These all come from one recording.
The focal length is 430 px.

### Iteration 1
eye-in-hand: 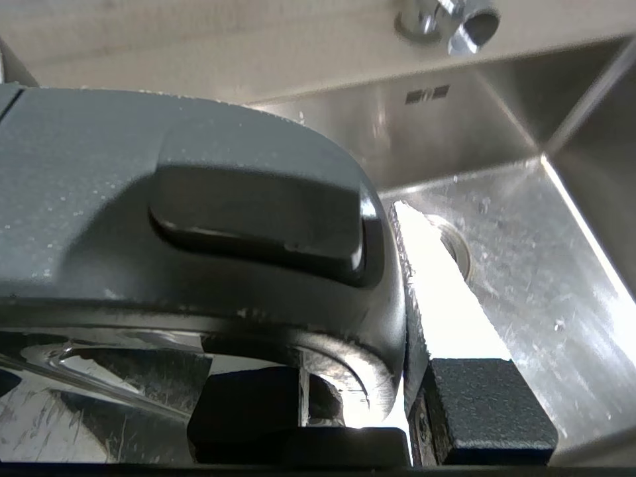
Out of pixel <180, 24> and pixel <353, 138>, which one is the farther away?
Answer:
pixel <353, 138>
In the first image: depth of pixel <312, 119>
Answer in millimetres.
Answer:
Approximately 433 mm.

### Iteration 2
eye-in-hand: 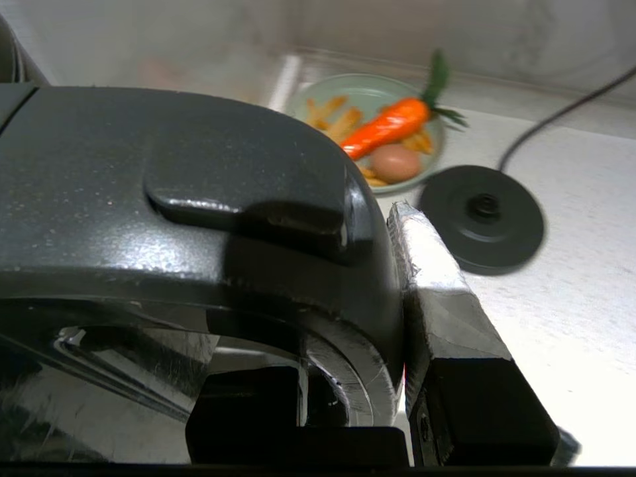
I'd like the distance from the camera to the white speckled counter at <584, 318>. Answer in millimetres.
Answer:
It's roughly 432 mm from the lens.
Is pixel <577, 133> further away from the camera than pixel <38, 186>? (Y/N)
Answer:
Y
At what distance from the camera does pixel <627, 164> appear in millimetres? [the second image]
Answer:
That's 559 mm.
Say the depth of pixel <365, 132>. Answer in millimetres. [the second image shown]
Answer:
523 mm.
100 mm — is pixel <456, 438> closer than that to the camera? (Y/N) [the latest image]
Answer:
Y
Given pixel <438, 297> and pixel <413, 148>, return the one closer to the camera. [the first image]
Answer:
Pixel <438, 297>, I think.
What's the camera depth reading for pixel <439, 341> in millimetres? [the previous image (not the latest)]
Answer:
It's 78 mm away.
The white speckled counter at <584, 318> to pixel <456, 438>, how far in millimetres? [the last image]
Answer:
443 mm or so.
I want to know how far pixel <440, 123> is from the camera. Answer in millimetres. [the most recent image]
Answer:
Roughly 544 mm.
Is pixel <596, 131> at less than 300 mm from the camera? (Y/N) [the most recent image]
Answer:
N
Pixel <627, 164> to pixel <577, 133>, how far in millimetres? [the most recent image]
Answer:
Around 73 mm.
